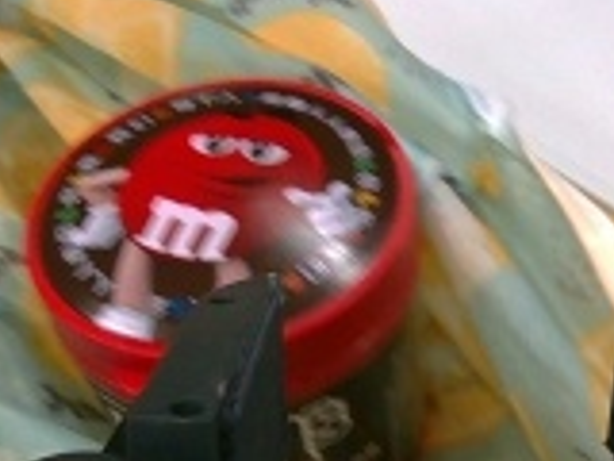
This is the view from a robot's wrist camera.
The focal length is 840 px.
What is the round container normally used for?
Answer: It is normally used for holding candy.
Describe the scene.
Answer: A round red container with a cartoon M&M's character on its top sits on a pale green cloth patterned with yellow-orange shapes. A black gripper part reaches in from the bottom, in front of the container. A plain white area is visible in the upper right corner.
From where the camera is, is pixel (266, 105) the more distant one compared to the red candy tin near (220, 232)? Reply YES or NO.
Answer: YES
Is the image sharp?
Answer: No, it is blurry.
